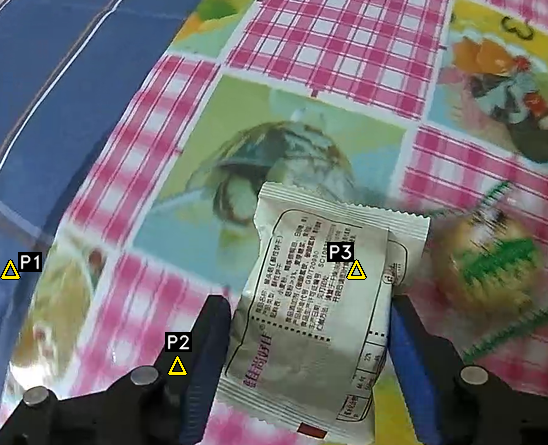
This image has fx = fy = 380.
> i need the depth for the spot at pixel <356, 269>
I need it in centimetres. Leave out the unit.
11.3
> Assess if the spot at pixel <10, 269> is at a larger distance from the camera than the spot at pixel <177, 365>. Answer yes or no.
Yes.
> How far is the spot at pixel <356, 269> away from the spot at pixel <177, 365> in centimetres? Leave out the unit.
6.1
